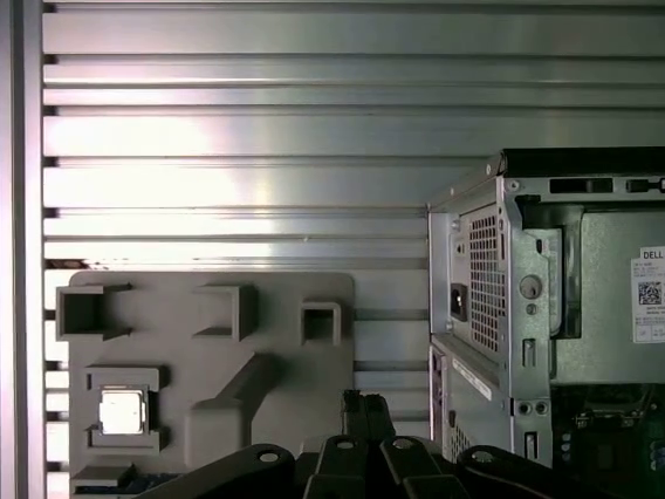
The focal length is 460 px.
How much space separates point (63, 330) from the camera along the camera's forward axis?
320mm

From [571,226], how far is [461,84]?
0.208 meters

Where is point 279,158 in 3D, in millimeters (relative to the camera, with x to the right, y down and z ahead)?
(-41, -70, 363)

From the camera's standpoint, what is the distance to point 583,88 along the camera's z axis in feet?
1.178

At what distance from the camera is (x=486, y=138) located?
360 mm

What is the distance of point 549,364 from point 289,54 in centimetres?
29.1

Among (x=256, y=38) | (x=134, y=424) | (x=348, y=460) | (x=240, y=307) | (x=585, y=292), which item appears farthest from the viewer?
(x=256, y=38)

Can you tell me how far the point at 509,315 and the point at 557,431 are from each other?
8.17 inches

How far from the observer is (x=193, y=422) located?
0.214 metres

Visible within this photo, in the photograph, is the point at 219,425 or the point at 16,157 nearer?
the point at 219,425

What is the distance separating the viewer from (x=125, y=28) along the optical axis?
36.7cm

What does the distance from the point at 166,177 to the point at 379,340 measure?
0.208m

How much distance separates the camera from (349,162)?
1.187ft

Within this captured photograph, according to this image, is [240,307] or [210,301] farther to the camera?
[210,301]

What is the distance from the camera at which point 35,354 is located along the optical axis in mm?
363

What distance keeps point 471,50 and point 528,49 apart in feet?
0.149

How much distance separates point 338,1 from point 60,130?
239mm

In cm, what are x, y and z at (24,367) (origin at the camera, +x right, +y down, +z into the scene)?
(-24.3, 9.3, 36.6)

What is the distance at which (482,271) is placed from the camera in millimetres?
266

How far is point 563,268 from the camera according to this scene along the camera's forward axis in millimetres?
187

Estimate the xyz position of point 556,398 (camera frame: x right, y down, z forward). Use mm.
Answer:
(167, 111, 334)

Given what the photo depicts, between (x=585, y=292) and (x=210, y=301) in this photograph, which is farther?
(x=210, y=301)

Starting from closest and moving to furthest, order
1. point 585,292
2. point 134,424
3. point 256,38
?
point 585,292 → point 134,424 → point 256,38
